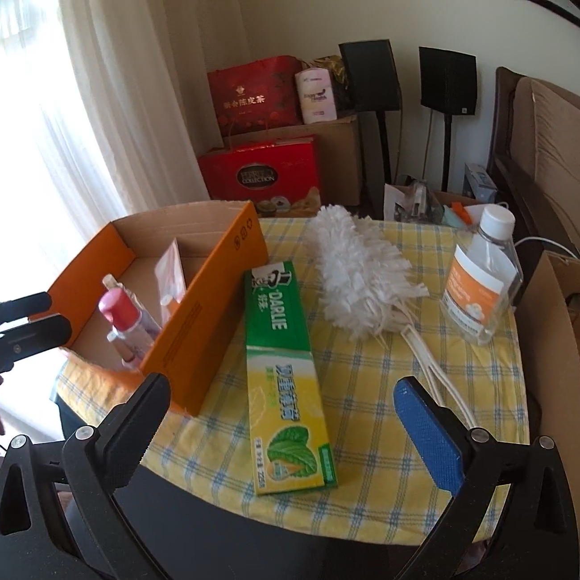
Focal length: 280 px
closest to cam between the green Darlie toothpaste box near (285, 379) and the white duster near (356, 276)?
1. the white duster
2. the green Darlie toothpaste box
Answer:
2
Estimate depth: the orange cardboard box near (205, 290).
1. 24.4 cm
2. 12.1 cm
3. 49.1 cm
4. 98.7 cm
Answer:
1
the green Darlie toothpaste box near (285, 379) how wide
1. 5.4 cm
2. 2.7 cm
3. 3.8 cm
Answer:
1
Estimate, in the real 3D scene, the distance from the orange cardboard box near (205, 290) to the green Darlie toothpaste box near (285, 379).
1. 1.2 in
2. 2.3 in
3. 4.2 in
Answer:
3
